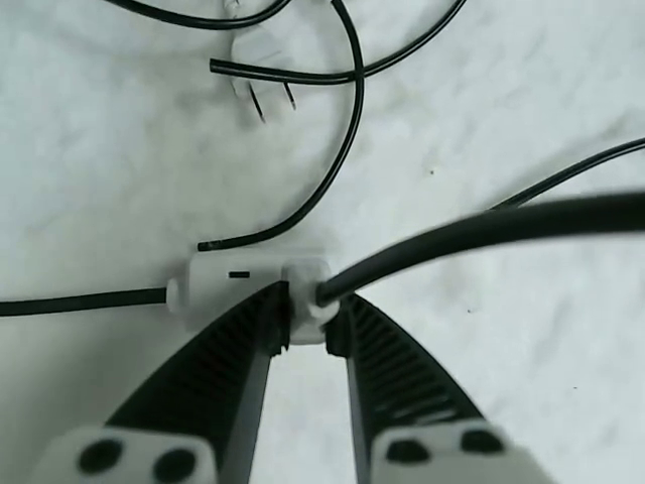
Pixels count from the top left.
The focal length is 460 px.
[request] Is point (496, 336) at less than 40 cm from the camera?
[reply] Yes.
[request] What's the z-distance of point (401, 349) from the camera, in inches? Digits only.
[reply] 4.2
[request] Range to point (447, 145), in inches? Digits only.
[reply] 7.0
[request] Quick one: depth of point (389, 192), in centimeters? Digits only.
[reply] 17.5
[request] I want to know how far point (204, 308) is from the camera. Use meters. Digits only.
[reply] 0.151
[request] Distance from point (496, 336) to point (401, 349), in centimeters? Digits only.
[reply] 7.8
